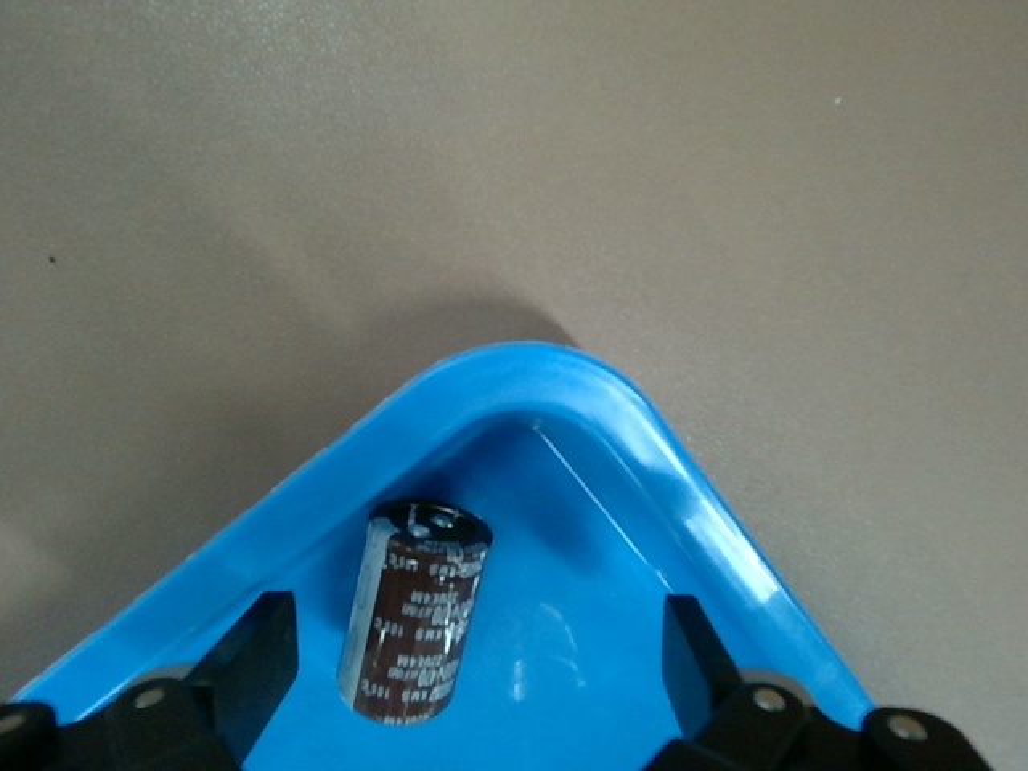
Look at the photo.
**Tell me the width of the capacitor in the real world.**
2.7 centimetres.

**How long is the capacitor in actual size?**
5.1 centimetres.

